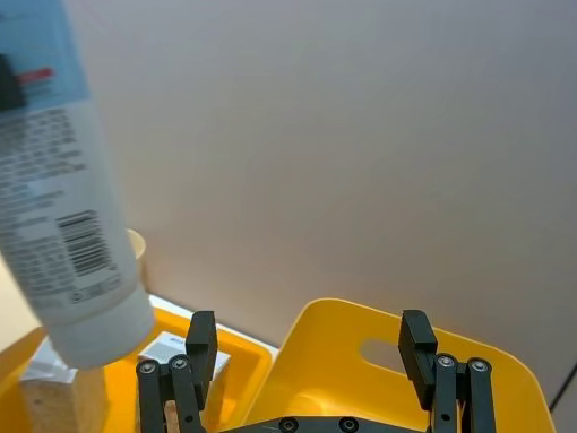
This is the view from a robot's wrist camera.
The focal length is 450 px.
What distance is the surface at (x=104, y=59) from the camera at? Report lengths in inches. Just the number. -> 18.8
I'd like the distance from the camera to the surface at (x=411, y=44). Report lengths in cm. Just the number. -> 35.6
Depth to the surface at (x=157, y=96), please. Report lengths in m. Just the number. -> 0.467
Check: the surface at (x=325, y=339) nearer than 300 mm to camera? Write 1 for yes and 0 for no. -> 0
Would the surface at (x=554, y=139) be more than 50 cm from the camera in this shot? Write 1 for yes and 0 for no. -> 0
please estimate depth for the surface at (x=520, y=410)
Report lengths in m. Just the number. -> 0.358
